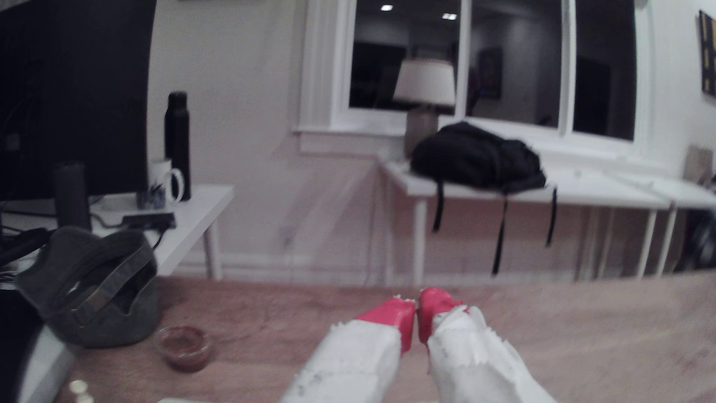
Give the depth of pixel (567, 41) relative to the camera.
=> In camera coordinates, pixel (567, 41) has a depth of 194.4 cm.
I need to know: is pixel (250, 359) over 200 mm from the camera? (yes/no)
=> Yes.
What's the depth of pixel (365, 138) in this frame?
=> Looking through the camera, pixel (365, 138) is about 192.4 cm away.
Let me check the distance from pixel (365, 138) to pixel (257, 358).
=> Straight-line distance, pixel (365, 138) to pixel (257, 358): 155.7 cm.
